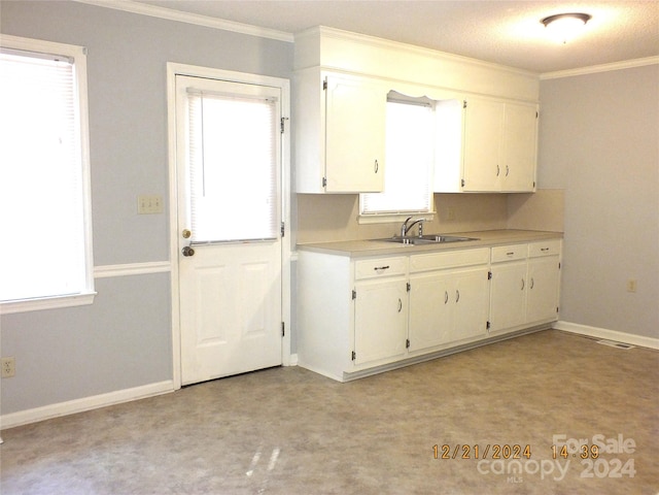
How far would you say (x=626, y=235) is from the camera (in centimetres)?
507

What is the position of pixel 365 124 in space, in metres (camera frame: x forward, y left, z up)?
(4.21, -0.24, 0.85)

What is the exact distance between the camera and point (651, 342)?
495 centimetres

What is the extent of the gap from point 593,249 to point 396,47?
2.49 meters

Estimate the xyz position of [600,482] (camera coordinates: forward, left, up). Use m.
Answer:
(2.73, -1.21, -1.04)

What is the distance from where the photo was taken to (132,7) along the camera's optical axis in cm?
346

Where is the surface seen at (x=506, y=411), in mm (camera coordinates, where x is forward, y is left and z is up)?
(3525, -1018, -946)

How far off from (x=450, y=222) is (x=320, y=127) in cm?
187

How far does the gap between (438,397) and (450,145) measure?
2149 mm

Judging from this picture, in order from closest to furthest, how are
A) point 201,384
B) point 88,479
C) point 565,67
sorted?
point 88,479
point 201,384
point 565,67

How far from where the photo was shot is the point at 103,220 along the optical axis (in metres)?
3.46

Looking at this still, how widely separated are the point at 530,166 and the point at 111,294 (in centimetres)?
383

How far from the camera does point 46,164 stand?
3283mm

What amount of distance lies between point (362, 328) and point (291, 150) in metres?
1.31

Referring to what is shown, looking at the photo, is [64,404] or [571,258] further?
[571,258]

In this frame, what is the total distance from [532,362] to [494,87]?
2.26 m

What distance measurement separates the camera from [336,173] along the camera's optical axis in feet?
13.5

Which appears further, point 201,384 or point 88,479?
point 201,384

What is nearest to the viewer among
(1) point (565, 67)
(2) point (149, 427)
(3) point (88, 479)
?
(3) point (88, 479)

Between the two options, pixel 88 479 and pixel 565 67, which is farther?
pixel 565 67

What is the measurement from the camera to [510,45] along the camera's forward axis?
14.5 ft

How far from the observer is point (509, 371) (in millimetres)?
4273

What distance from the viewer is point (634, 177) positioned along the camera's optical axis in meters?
5.00
